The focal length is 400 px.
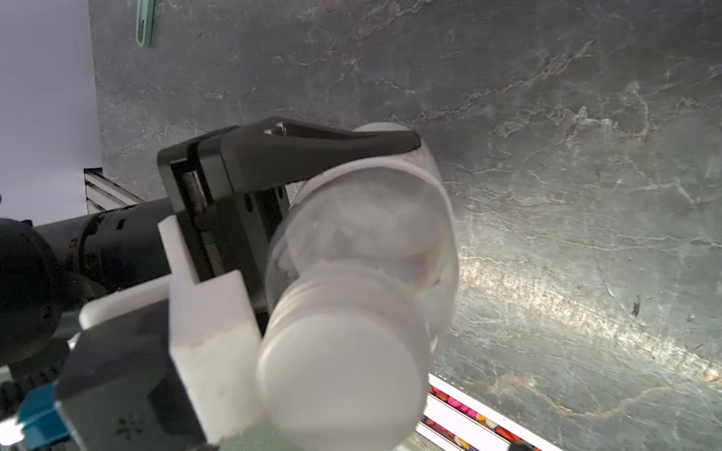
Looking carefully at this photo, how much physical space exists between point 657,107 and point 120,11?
57.9 centimetres

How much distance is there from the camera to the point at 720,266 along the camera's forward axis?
204mm

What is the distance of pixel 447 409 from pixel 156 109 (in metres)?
0.46

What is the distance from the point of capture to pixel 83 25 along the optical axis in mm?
576

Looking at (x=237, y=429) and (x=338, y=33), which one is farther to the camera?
(x=338, y=33)

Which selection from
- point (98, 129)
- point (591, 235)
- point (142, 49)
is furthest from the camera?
point (98, 129)

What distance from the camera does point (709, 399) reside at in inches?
8.45

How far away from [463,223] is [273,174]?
165 millimetres

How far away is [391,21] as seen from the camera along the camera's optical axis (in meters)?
0.29

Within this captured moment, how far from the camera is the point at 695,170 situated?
20.5 centimetres

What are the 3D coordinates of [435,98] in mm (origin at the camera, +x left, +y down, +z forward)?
(-52, -82, 281)

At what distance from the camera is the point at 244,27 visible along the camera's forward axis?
383mm

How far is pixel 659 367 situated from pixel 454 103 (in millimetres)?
192

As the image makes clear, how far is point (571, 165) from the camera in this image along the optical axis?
0.24 m

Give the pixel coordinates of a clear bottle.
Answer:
[367,229]

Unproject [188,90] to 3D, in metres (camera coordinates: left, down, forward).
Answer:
(0.193, -0.139, 0.453)

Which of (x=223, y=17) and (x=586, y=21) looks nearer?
(x=586, y=21)

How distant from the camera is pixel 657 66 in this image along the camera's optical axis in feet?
0.68

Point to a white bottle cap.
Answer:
[340, 383]
